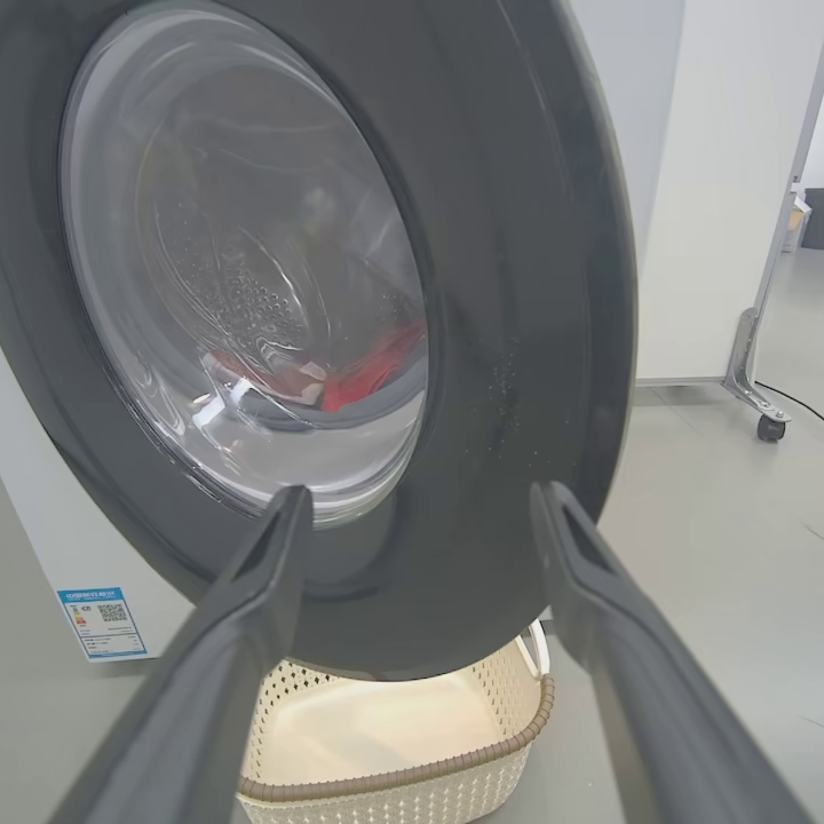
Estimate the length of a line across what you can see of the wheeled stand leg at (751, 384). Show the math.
Real size ≈ 22.4 cm
Edges: (736, 336), (769, 441)
Size in pixels = √((769 - 736)² + (441 - 336)²) = 110 px
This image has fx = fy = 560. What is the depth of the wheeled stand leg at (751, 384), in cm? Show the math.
Depth = focal length × real size / size in pixels = 560 × 22.4 / 110 = 114.0 cm
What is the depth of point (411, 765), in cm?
50.8
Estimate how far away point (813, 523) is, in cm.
82.5
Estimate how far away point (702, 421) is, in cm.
111.3
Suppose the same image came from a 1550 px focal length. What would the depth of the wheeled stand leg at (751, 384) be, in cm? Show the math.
Depth = focal length × real size / size in pixels = 1550 × 22.4 / 110 = 315.6 cm
